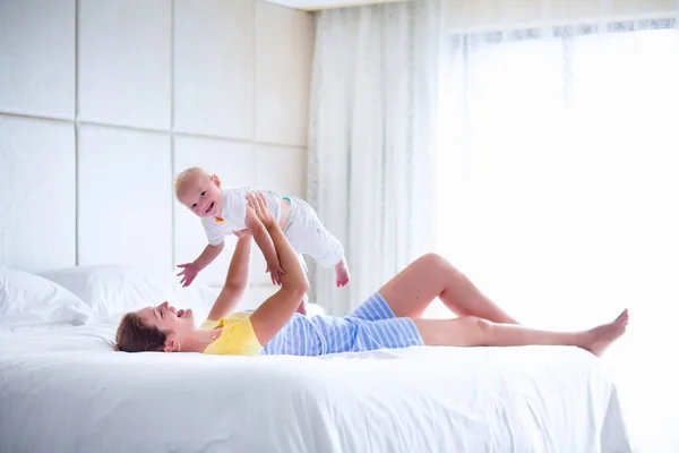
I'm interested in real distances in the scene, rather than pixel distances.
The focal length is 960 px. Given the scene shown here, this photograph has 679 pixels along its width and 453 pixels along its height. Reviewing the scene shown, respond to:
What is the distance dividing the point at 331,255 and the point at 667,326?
192cm

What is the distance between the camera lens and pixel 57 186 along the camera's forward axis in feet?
12.9

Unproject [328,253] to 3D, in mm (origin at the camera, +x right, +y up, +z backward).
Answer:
(-39, -97, -3498)

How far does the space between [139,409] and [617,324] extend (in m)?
1.72

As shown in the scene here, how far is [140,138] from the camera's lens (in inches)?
171

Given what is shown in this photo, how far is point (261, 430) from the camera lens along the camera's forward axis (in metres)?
1.95

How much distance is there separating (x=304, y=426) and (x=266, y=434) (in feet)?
0.26

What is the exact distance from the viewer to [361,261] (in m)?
5.36

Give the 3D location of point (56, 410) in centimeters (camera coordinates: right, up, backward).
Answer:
(-65, -42, -221)

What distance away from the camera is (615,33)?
15.5ft

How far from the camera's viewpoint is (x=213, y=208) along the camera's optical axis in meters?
3.10

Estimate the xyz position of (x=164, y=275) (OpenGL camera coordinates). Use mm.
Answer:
(-716, -202, -3918)

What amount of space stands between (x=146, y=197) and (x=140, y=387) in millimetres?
2339

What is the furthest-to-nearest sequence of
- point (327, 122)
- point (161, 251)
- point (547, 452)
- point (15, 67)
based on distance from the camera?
1. point (327, 122)
2. point (161, 251)
3. point (15, 67)
4. point (547, 452)

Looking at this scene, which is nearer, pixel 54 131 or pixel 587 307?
pixel 54 131

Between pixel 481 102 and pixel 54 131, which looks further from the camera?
pixel 481 102

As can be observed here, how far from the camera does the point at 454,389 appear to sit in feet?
7.73

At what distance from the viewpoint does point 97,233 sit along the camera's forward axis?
412 cm

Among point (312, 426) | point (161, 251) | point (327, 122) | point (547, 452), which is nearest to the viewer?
point (312, 426)

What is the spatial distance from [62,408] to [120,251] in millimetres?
2075

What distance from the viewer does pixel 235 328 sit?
2529 mm

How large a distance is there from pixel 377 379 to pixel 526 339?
102 cm

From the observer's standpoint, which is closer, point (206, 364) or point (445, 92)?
point (206, 364)
